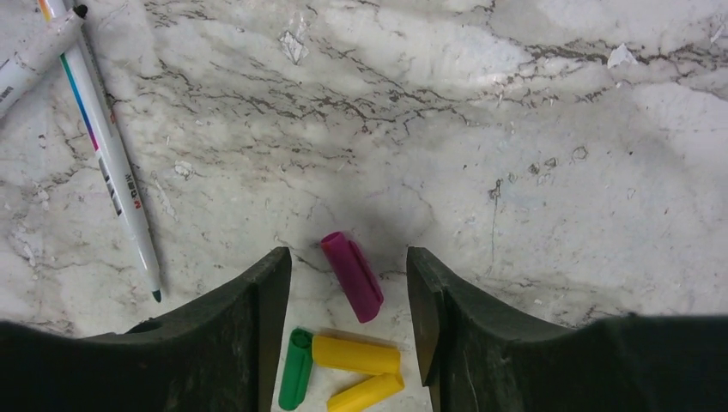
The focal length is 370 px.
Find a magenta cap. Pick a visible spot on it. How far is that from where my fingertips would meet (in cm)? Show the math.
Where the fingertips would meet: at (349, 254), depth ≈ 14.9 cm
Magenta cap: at (354, 276), depth ≈ 16.1 cm
Ahead = object depth - fingertip depth = 16.1 - 14.9 = 1.2 cm
Right of the fingertips ≈ 0.1 cm
Down from the fingertips ≈ 1.1 cm
Total distance = sqrt(ahead^2 + right^2 + down^2) = sqrt(1.2^2 + 0.1^2 + 1.1^2) = 1.6 cm
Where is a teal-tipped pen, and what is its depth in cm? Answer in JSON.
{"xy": [112, 172], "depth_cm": 14.9}
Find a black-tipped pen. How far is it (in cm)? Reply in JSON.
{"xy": [30, 56], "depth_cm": 13.3}
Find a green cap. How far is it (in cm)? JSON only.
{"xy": [298, 369], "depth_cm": 17.8}
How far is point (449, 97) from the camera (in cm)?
14.5
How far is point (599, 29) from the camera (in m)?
0.14
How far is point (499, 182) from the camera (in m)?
0.15
